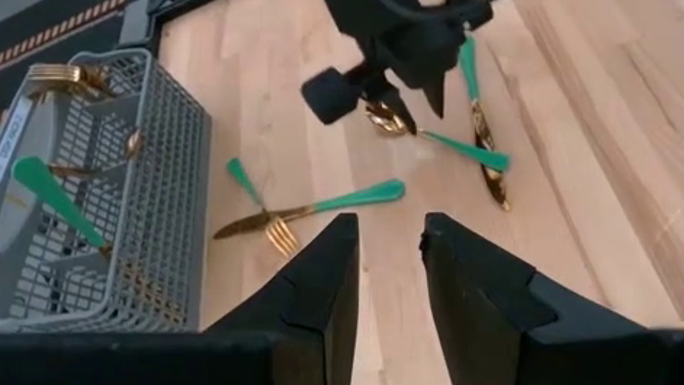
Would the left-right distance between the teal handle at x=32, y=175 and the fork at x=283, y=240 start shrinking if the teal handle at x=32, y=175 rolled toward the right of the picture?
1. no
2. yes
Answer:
2. yes
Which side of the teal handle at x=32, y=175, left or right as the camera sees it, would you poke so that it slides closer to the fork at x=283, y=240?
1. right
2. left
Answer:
2. left
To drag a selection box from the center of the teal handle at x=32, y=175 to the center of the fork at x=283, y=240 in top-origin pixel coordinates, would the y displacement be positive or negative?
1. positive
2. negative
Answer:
1. positive
